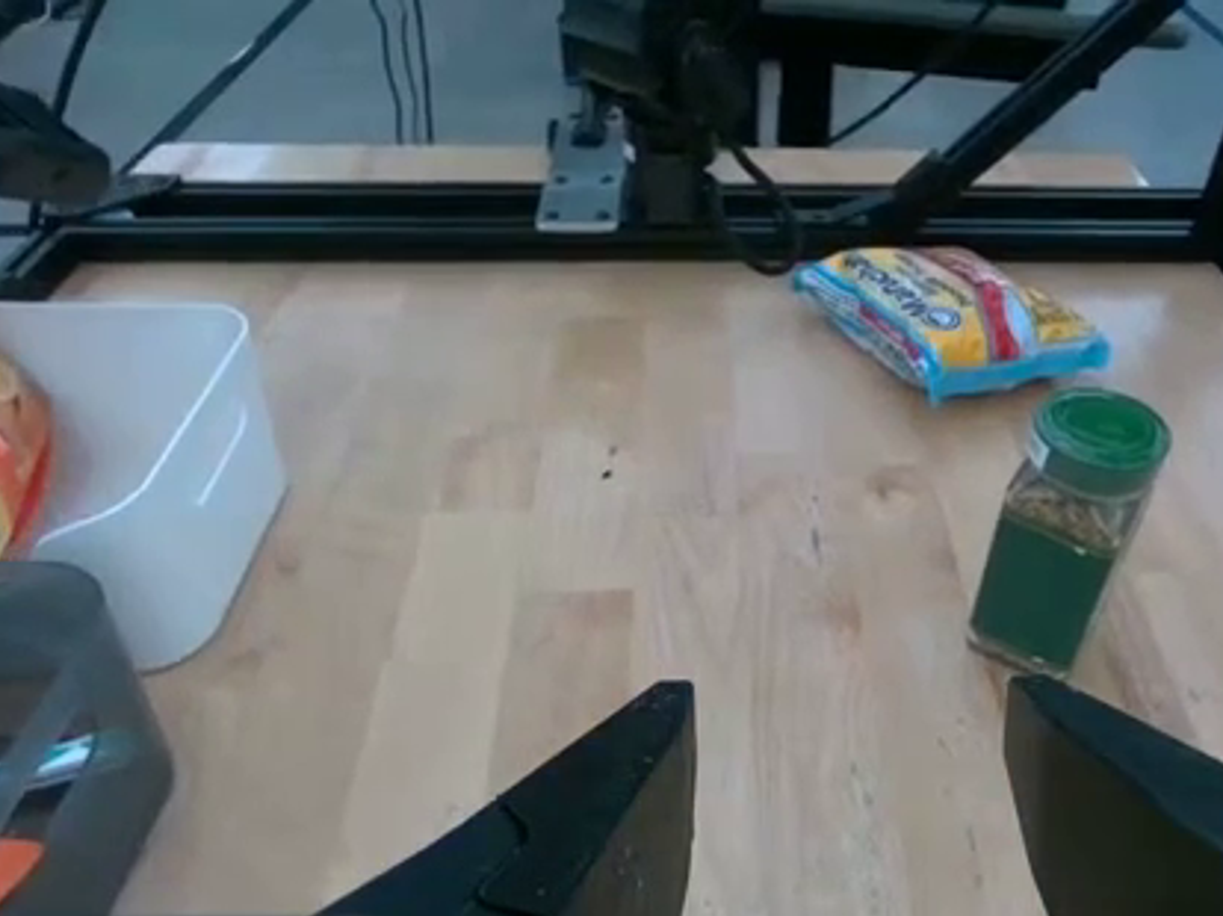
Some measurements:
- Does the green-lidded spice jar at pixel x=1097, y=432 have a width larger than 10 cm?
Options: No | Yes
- No
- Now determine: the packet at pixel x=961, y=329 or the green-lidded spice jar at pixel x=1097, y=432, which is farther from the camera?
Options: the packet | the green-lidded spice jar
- the packet
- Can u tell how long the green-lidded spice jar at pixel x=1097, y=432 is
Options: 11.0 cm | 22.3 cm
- 11.0 cm
